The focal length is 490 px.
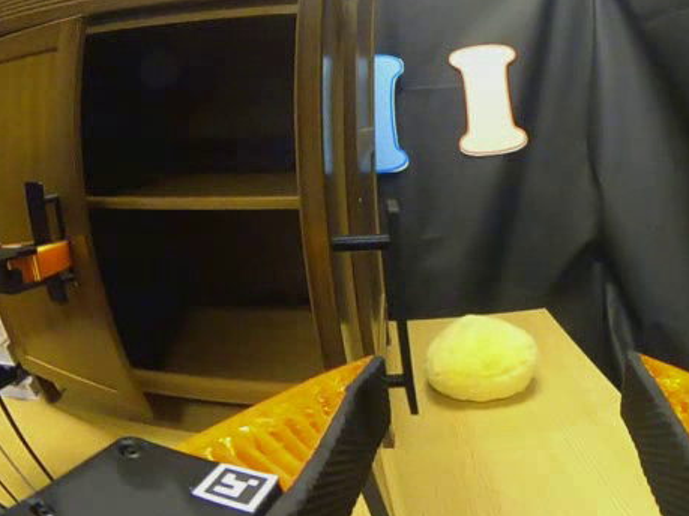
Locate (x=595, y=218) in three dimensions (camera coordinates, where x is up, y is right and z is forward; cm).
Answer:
(10.1, 63.4, 111.4)

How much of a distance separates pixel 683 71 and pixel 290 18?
0.732 m

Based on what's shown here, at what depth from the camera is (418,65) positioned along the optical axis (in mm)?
1166

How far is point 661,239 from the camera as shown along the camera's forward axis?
0.848 m

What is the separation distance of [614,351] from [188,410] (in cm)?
94.6

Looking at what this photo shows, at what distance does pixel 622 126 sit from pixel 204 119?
2.901 ft

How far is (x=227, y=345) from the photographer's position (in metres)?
0.746

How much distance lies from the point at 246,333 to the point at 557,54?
1.106 metres

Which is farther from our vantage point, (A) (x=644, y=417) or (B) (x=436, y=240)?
(B) (x=436, y=240)

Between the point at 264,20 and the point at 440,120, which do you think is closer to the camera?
the point at 264,20

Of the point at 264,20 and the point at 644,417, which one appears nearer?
the point at 644,417

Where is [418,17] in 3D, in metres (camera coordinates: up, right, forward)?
(0.723, 0.165, 1.140)

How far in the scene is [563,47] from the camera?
3.610 ft

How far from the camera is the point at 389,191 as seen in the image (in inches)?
49.35

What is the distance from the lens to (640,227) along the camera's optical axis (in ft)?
2.951

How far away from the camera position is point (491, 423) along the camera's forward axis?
640mm

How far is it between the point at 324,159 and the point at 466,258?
1.126 metres

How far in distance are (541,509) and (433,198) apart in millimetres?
948

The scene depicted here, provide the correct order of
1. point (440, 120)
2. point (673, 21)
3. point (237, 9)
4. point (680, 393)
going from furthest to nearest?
1. point (440, 120)
2. point (673, 21)
3. point (237, 9)
4. point (680, 393)

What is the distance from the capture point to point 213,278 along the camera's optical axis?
36.21 inches

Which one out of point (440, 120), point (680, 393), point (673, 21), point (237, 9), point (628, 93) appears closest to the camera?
point (680, 393)

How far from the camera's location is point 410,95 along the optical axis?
3.891 ft

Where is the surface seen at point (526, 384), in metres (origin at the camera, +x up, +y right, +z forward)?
(-0.233, 0.263, 0.697)
